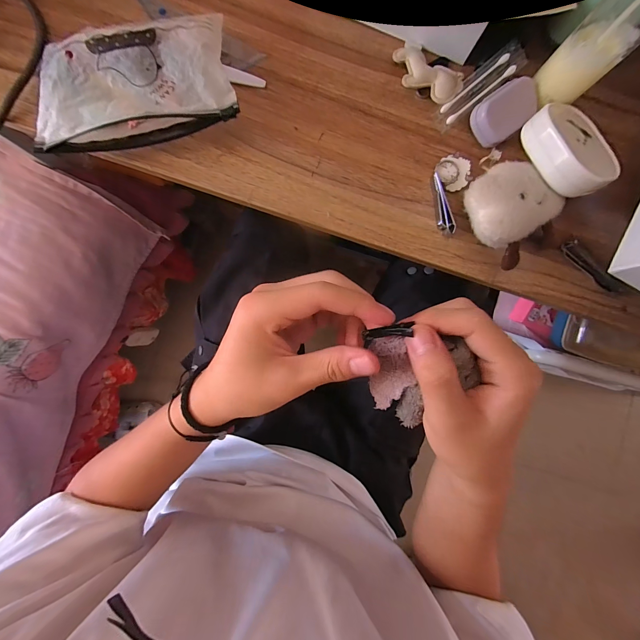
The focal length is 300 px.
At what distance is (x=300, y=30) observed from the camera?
28.6 cm

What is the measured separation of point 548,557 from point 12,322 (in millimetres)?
1869

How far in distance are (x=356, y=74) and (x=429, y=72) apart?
0.067 meters

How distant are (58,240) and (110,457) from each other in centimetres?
37.6

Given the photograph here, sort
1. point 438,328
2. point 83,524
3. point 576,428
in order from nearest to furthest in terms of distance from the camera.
point 438,328 < point 83,524 < point 576,428

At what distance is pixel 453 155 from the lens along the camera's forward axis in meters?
0.281

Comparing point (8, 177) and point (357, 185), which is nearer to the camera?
point (357, 185)

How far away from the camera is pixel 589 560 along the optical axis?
1141mm

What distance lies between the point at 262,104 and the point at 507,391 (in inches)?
12.07

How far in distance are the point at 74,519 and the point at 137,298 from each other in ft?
1.684

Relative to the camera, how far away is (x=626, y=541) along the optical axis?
106.2 cm

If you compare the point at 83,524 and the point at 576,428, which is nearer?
the point at 83,524

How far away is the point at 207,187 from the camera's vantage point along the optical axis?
0.897 ft

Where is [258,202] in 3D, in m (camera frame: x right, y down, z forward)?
(-0.057, -0.108, 0.277)

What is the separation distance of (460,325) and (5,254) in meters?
0.612

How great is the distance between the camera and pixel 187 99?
0.824 ft

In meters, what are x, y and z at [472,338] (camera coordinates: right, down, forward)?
(0.087, 0.011, 0.172)

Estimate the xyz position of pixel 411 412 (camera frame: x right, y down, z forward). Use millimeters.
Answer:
(59, 60, 194)

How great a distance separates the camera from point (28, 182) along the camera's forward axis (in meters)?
0.443

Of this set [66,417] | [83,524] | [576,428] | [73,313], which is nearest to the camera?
[83,524]

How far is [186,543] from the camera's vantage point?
0.260 metres

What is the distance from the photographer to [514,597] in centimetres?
124.2

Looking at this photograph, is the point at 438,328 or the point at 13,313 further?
the point at 13,313
